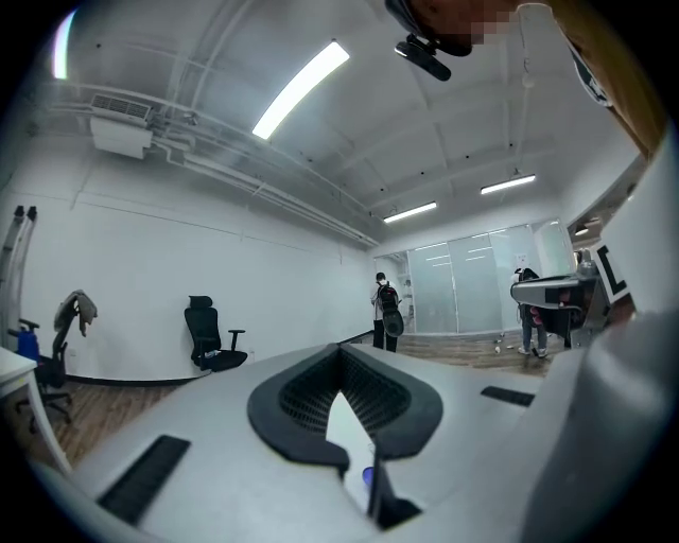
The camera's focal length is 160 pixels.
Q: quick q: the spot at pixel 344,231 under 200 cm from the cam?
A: nope
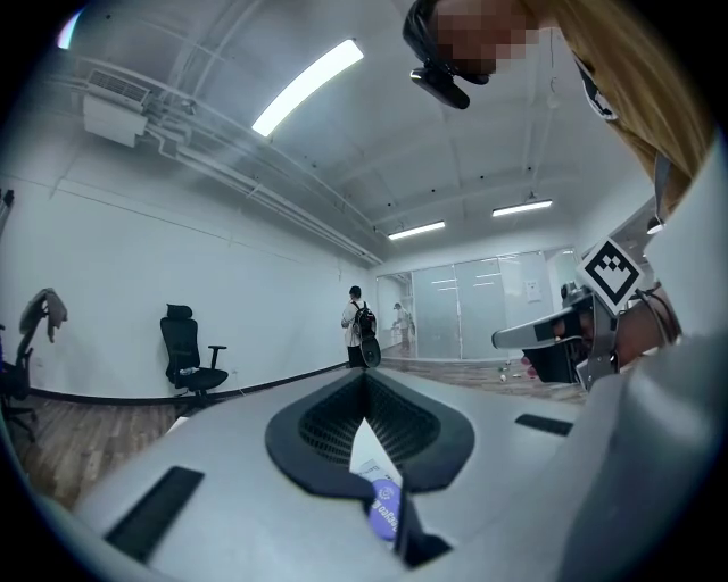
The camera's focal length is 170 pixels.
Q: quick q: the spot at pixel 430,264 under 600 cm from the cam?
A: yep
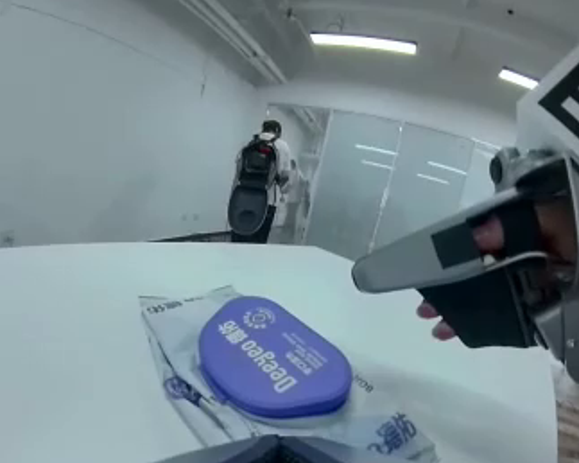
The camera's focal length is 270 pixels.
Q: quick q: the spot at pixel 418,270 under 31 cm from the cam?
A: yep
